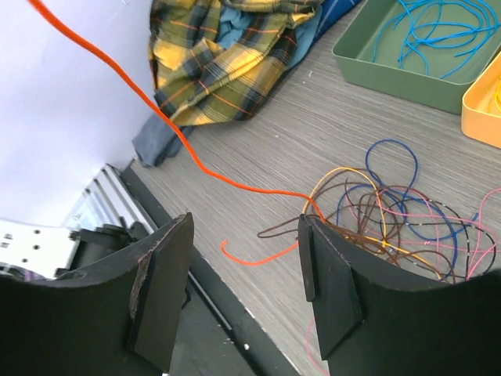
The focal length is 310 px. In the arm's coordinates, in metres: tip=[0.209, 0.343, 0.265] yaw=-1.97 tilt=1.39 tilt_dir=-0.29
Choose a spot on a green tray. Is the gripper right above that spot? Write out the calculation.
Green tray: pixel (409, 84)
Spot straight below the gripper: (359, 295)
Error right in the image ≈ 0.106 m
Error up in the image ≈ 0.226 m
Image right, in the arm's axes = (cos(yaw), sin(yaw)) = (cos(-1.97), sin(-1.97)) = (-0.389, -0.921)
Image up, in the arm's axes = (-sin(yaw), cos(yaw)) = (0.921, -0.389)
Move = error right × image right + error up × image up = 0.106 × (-0.389, -0.921) + 0.226 × (0.921, -0.389) = (0.167, -0.186) m
New position = tip + move = (0.209, 0.343) + (0.167, -0.186) = (0.376, 0.157) m
Length of the move = √(0.167² + (-0.186)²) = 0.250 m
Lined up (within 0.02 m)? 0.250 ≥ 0.02, so no
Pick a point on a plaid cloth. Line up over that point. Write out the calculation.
Plaid cloth: pixel (207, 84)
Spot straight below the gripper: (359, 295)
Error right in the image ≈ -0.151 m
Error up in the image ≈ 0.296 m
Image right, in the arm's axes = (cos(yaw), sin(yaw)) = (cos(-1.97), sin(-1.97)) = (-0.389, -0.921)
Image up, in the arm's axes = (-sin(yaw), cos(yaw)) = (0.921, -0.389)
Move = error right × image right + error up × image up = -0.151 × (-0.389, -0.921) + 0.296 × (0.921, -0.389) = (0.331, 0.024) m
New position = tip + move = (0.209, 0.343) + (0.331, 0.024) = (0.540, 0.367) m
Length of the move = √(0.331² + 0.024²) = 0.332 m
Already lined up (within 0.02 m)? 0.332 ≥ 0.02, so no
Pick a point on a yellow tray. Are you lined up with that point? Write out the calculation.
Yellow tray: pixel (481, 115)
Spot straight below the gripper: (359, 295)
Error right in the image ≈ 0.153 m
Error up in the image ≈ 0.148 m
Image right, in the arm's axes = (cos(yaw), sin(yaw)) = (cos(-1.97), sin(-1.97)) = (-0.389, -0.921)
Image up, in the arm's axes = (-sin(yaw), cos(yaw)) = (0.921, -0.389)
Move = error right × image right + error up × image up = 0.153 × (-0.389, -0.921) + 0.148 × (0.921, -0.389) = (0.077, -0.198) m
New position = tip + move = (0.209, 0.343) + (0.077, -0.198) = (0.286, 0.145) m
Length of the move = √(0.077² + (-0.198)²) = 0.212 m
Lined up (within 0.02 m)? 0.212 ≥ 0.02, so no
